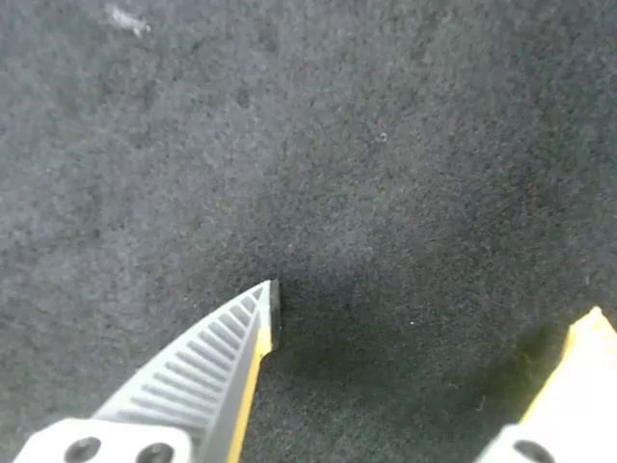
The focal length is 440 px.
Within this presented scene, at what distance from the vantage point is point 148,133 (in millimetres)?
108

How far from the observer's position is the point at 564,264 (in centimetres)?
12.2

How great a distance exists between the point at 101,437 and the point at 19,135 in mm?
76

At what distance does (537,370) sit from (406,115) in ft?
0.277

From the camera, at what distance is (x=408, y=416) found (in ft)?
0.426

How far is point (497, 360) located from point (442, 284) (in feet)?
0.097

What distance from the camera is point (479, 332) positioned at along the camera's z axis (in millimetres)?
125

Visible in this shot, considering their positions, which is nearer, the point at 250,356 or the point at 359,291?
the point at 250,356

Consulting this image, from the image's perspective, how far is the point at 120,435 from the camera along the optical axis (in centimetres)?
7.0

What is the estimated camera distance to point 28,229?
0.111 metres

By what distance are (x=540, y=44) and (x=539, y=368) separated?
89mm

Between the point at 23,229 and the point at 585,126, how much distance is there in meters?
0.146

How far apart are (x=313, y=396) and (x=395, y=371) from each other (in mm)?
25

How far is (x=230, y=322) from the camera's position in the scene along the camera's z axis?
0.336 feet

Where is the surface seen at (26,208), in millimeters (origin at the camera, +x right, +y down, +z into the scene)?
(-68, -5, 110)

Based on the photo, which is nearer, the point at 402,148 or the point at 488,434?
the point at 402,148

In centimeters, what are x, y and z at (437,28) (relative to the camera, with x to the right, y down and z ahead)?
(3.3, -4.8, 10.6)

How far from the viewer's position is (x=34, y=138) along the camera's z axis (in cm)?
10.7

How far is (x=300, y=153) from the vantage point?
4.36 inches

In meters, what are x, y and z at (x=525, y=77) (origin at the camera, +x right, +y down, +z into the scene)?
(0.057, -0.037, 0.110)
